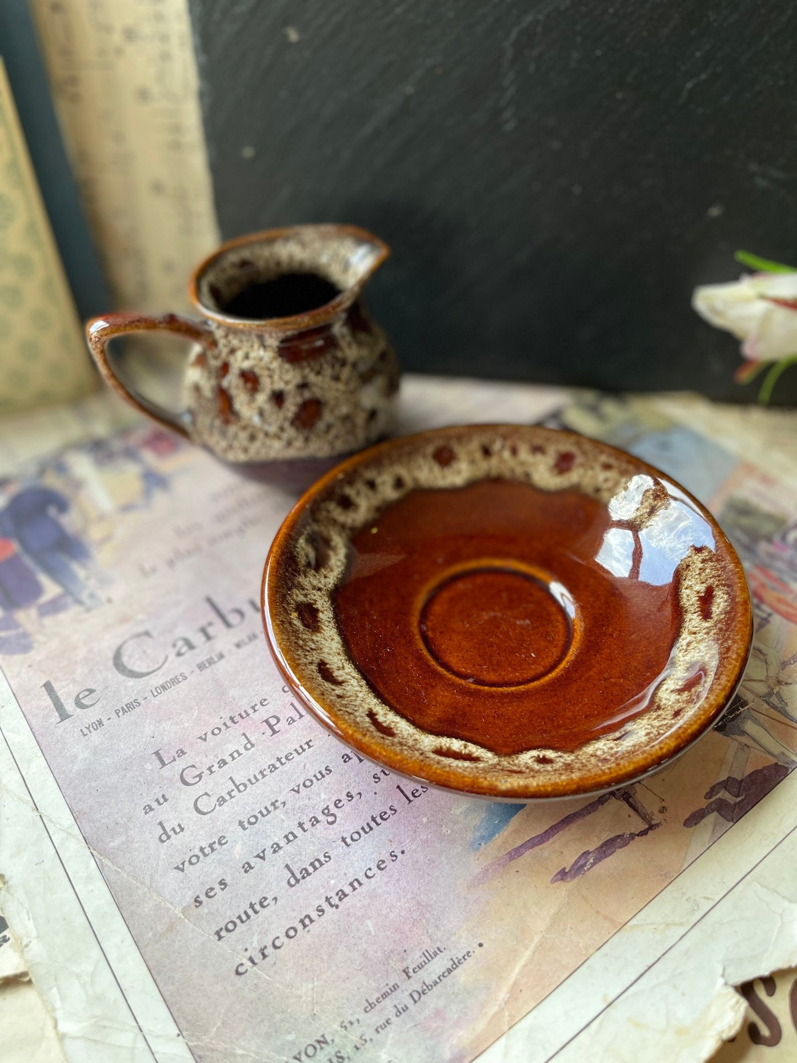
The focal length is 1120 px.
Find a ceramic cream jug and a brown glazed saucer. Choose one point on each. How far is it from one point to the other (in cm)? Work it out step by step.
Ceramic cream jug: pixel (275, 348), depth ≈ 36.3 cm
Brown glazed saucer: pixel (509, 612), depth ≈ 35.6 cm
Gap in the image plane ≈ 11.3 cm
Depth gap = 36.3 - 35.6 = 0.7 cm
Distance = sqrt(gap in the image plane^2 + depth gap^2) = sqrt(11.3^2 + 0.7^2) = 11.3 cm
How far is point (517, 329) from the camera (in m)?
0.451
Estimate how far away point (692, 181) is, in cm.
39.6
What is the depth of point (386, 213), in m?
0.430
